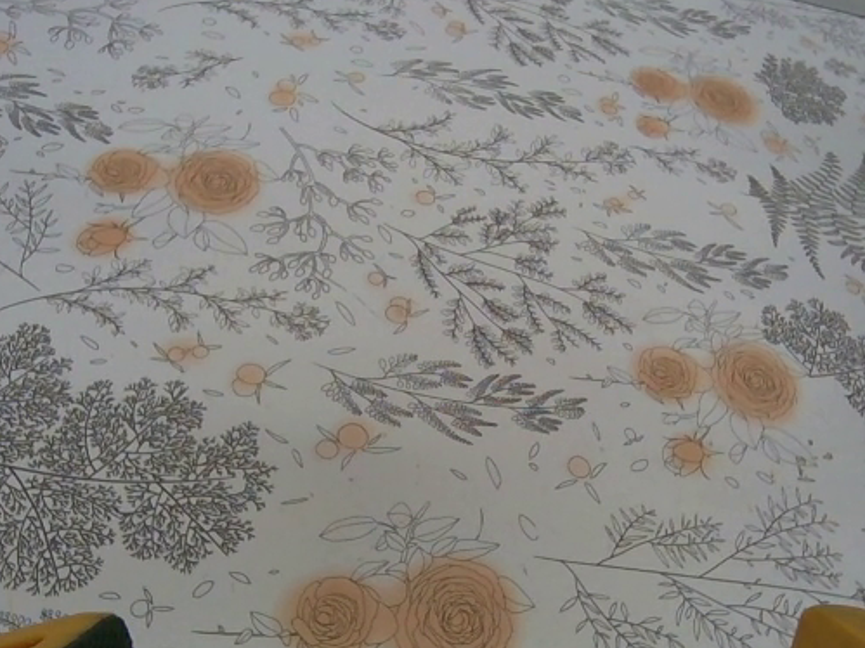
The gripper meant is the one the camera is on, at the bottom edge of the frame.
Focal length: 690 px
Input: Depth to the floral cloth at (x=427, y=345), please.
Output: 0.289 metres.
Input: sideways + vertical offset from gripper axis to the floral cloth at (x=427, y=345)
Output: Shift 0.012 metres left and 0.035 metres down.
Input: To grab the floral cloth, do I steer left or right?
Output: From what I can see, left.
